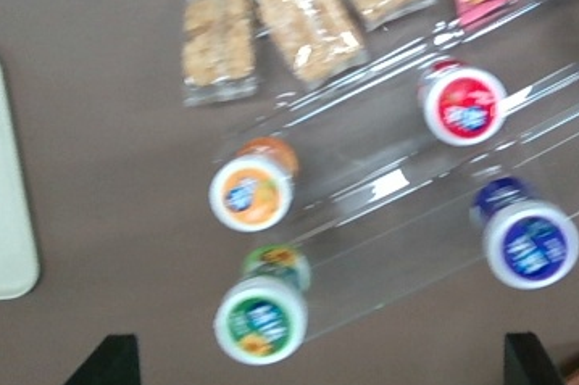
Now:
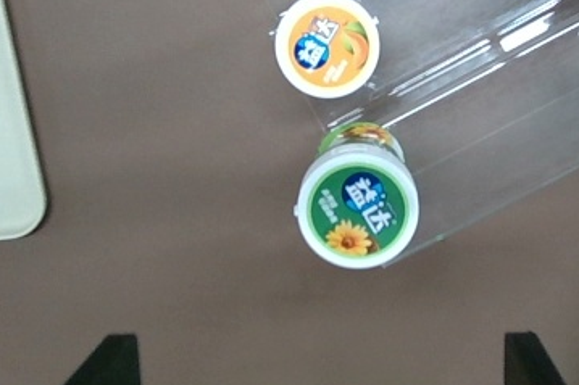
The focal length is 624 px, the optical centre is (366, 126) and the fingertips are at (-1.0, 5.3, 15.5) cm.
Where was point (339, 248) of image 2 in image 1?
[247, 351]
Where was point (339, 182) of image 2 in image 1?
[245, 308]
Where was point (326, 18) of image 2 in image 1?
[252, 176]
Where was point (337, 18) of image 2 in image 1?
[260, 176]
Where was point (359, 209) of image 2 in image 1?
[260, 326]
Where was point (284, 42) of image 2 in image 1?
[219, 190]
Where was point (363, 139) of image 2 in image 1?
[270, 267]
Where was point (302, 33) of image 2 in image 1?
[232, 186]
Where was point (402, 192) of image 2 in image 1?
[291, 314]
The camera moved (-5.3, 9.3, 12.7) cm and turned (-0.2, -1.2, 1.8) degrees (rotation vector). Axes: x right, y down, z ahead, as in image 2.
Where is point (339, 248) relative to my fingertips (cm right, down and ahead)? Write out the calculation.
Same point in image 1: (247, 351)
Lens distortion: small
With the camera's turn undone = (247, 351) rotated by (0.2, 1.2, -1.8) degrees = (268, 351)
Disparity in y = 351 - 248 = 103 px
Pixels from centre = 351 - 126 = 225 px
Depth = (focal length * move down - pixels from centre * move ahead) / disparity = (624 * 9.3 - 225 * 12.7) / 103 = (5803.2 - 2857.5) / 103 = 2945.7 / 103 = 28.6 cm
Right of the camera = (x - centre x) * depth / focal length = (339 - 366) * 28.6 / 624 = -1.2 cm
Down from the camera = (y - centre y) * depth / focal length = (248 - 126) * 28.6 / 624 = 5.6 cm
From the fingertips = (right, down, depth) - fingertips = (-1.2, 5.6, 28.6) - (-1.0, 5.3, 15.5) = (-0.2, 0.3, 13.1) cm
Between the fingers? no
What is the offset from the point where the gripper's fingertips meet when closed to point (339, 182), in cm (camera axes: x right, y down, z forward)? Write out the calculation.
Same point in image 1: (245, 308)
Lens distortion: small
With the camera's turn undone = (245, 308) rotated by (0.2, 1.2, -1.8) degrees = (264, 308)
Disparity in y = 308 - 182 = 126 px
Pixels from centre = 308 - 126 = 182 px
Depth = (focal length * move down - pixels from centre * move ahead) / disparity = (624 * 9.3 - 182 * 12.7) / 126 = (5803.2 - 2311.4) / 126 = 3491.8 / 126 = 27.7 cm
Right of the camera = (x - centre x) * depth / focal length = (339 - 366) * 27.7 / 624 = -1.2 cm
Down from the camera = (y - centre y) * depth / focal length = (182 - 126) * 27.7 / 624 = 2.5 cm
From the fingertips = (right, down, depth) - fingertips = (-1.2, 2.5, 27.7) - (-1.0, 5.3, 15.5) = (-0.2, -2.8, 12.2) cm
Between the fingers? no
